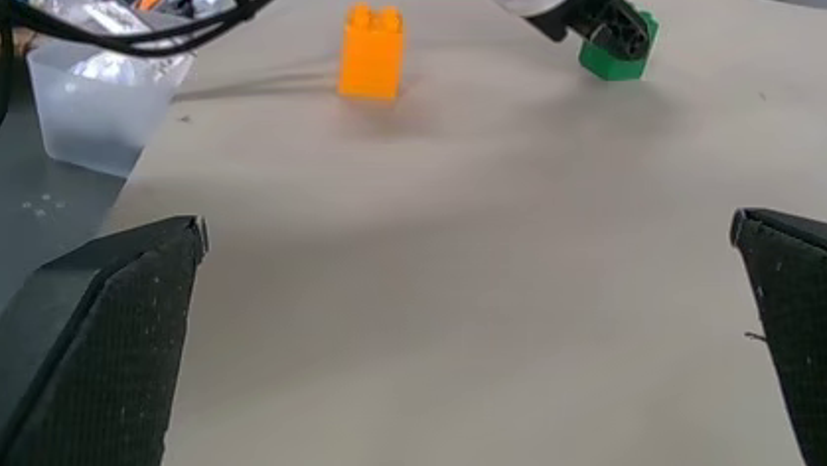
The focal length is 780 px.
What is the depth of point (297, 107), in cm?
39.3
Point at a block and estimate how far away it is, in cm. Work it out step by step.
Pixel: (374, 32)
Endpoints: (367, 97), (377, 11)
Span in the image = sqrt((377 - 367)^2 + (97 - 11)^2) = 87 px
True span: about 4.5 cm
Depth = focal length * true span / span in the image = 780 * 4.5 / 87 = 40.3 cm
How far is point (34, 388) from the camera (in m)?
0.062
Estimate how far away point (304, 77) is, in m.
0.421
